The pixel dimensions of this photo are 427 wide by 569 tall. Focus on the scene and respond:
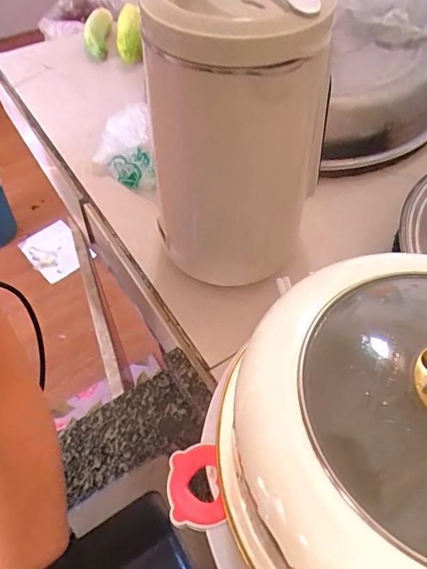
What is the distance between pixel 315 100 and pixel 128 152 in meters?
0.342

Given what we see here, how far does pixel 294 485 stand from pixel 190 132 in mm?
311

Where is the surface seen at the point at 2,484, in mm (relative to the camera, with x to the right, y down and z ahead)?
(-133, 126, 283)

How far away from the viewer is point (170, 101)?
1.188 ft

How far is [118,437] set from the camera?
1.518 ft

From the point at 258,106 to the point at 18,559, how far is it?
1.168 feet

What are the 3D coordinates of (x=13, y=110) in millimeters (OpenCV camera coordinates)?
(-373, -324, 815)

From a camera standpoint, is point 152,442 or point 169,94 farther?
point 152,442

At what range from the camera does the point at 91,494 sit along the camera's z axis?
1.412ft

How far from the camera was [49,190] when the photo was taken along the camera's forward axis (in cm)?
173.6

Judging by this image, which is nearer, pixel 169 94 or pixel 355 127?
pixel 169 94

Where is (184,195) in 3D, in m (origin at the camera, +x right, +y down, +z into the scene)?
(-0.032, -0.097, 0.477)

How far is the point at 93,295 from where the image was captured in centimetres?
64.2

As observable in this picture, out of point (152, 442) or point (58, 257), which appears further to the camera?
point (58, 257)

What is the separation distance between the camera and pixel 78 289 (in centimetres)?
151.2

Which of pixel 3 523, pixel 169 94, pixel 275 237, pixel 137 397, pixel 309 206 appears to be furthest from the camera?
pixel 309 206

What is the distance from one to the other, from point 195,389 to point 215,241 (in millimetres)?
175

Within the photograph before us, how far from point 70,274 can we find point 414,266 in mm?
1394

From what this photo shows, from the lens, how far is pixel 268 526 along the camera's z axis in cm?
21.1

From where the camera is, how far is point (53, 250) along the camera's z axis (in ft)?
5.041

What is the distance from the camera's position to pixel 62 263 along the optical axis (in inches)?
60.18

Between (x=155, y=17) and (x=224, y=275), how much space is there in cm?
28.7

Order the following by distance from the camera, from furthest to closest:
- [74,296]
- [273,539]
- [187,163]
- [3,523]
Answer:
[74,296] > [187,163] > [3,523] > [273,539]
